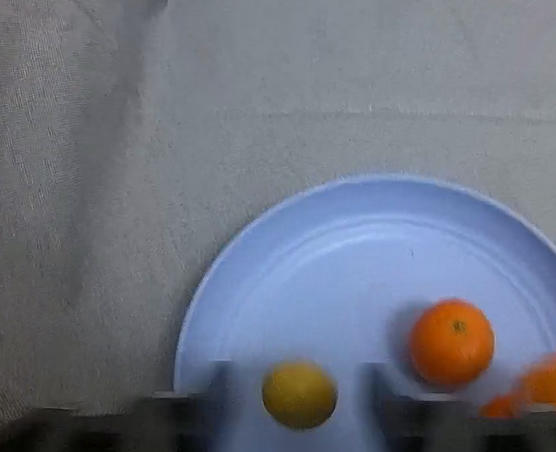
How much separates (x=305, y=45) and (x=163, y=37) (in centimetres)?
10.0

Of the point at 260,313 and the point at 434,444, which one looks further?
the point at 260,313

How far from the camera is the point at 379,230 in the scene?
242mm

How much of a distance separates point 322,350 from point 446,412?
128 millimetres

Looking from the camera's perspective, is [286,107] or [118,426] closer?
[118,426]

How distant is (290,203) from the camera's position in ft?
0.756

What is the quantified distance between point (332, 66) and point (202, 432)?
0.278 meters

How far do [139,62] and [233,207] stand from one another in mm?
119

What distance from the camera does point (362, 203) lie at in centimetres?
24.1

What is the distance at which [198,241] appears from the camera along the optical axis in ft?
0.806

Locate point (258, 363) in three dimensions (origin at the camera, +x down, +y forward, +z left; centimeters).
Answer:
(5.9, 21.1, 0.9)

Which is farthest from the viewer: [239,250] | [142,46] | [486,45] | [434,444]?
[486,45]

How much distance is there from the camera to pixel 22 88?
18.8 centimetres

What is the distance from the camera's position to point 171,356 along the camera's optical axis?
0.211 metres

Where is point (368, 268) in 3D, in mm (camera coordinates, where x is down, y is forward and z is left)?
(20, 234, -43)

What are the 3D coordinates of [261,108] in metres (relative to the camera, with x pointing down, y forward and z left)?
(-0.072, 0.301, 0.010)

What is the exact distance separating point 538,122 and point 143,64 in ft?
0.854

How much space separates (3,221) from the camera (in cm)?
17.5

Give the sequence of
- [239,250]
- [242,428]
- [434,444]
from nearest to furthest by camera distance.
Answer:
[434,444] → [242,428] → [239,250]

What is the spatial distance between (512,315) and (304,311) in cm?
10.1

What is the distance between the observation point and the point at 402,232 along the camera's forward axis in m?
0.241

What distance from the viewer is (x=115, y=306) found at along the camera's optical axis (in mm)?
217

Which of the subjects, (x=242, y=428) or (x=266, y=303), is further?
(x=266, y=303)
